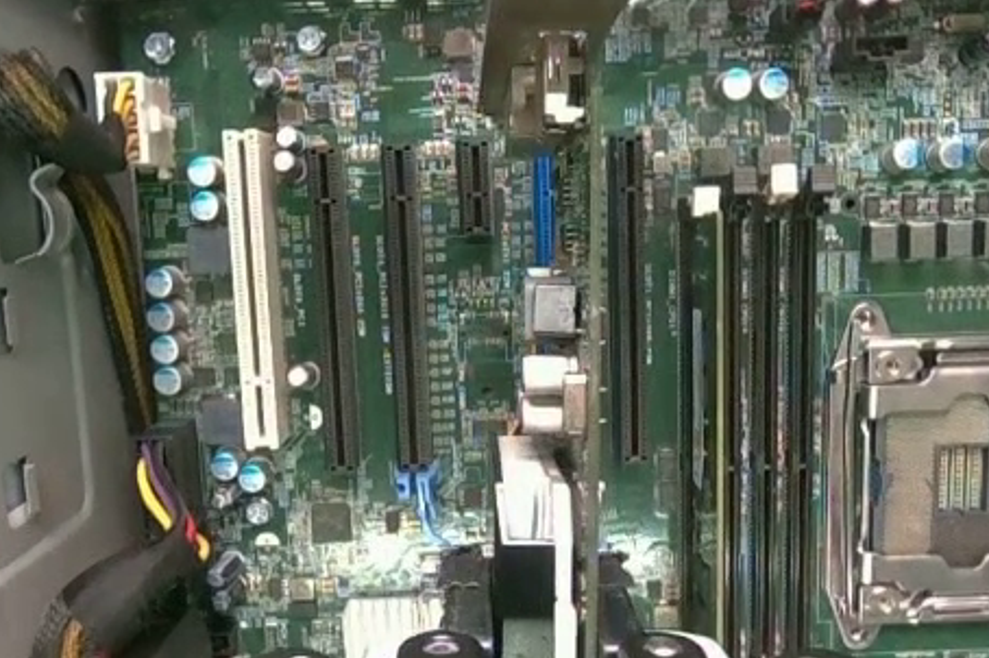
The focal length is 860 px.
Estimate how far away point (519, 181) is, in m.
0.24
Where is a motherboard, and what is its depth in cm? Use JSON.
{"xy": [831, 251], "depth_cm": 23.8}
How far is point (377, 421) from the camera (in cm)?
24.5
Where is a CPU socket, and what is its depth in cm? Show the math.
Location: (957, 436)
Edges: (961, 336), (961, 622)
Span in the image = 622 - 336 = 286 px
Physical span ≈ 8.4 cm
Distance from the camera = focal length * physical span / span in the image = 860 * 8.4 / 286 = 25.3 cm
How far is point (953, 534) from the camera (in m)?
0.24
